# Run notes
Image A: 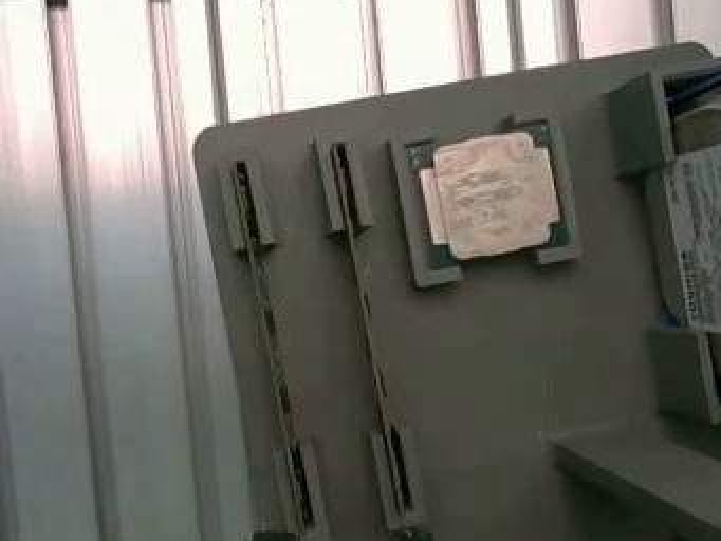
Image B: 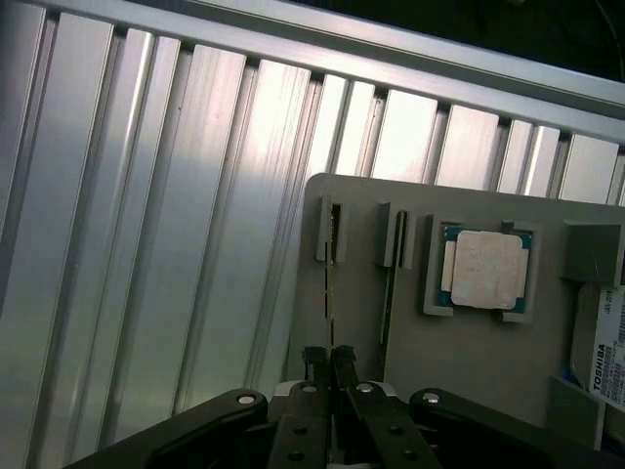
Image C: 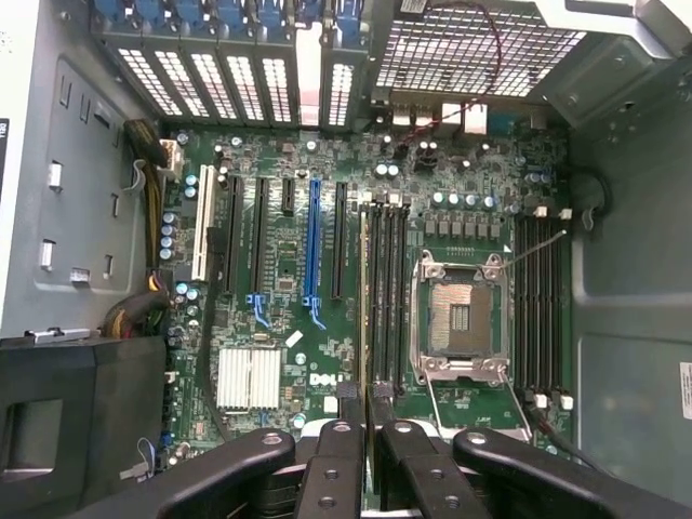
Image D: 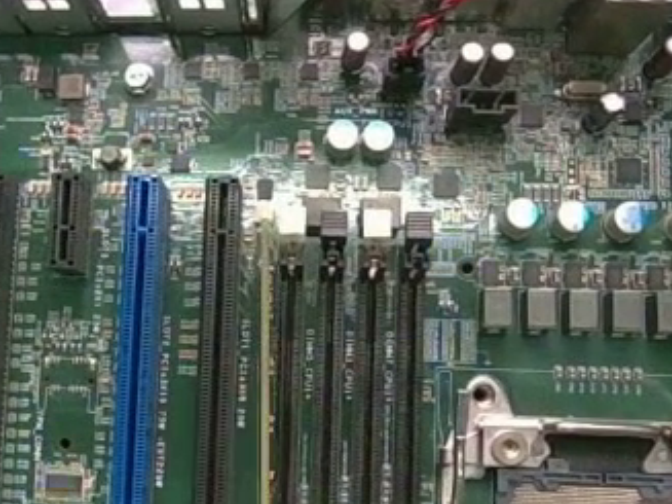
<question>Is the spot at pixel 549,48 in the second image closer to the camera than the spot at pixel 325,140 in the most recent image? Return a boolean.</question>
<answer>false</answer>
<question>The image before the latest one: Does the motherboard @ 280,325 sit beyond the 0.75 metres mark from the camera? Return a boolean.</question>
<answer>false</answer>
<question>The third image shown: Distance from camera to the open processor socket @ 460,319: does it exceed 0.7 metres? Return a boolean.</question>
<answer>false</answer>
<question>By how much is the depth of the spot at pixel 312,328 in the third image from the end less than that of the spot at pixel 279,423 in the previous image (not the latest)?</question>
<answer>0.086 metres</answer>
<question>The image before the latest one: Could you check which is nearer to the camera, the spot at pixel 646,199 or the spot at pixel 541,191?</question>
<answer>the spot at pixel 646,199</answer>
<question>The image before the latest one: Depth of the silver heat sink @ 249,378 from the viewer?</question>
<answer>about 0.309 metres</answer>
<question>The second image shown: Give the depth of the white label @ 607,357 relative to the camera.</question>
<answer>about 0.200 metres</answer>
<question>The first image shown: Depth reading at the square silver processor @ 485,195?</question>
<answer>about 0.314 metres</answer>
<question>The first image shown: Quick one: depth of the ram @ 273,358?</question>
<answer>about 0.313 metres</answer>
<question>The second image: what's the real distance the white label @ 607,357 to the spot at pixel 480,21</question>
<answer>about 1.128 metres</answer>
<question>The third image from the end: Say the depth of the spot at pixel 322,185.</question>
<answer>about 0.227 metres</answer>
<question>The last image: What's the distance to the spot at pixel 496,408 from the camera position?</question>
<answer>about 0.207 metres</answer>
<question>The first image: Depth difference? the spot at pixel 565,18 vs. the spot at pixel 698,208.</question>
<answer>about 0.052 metres</answer>
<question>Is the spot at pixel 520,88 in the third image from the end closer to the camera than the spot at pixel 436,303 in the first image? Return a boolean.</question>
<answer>true</answer>
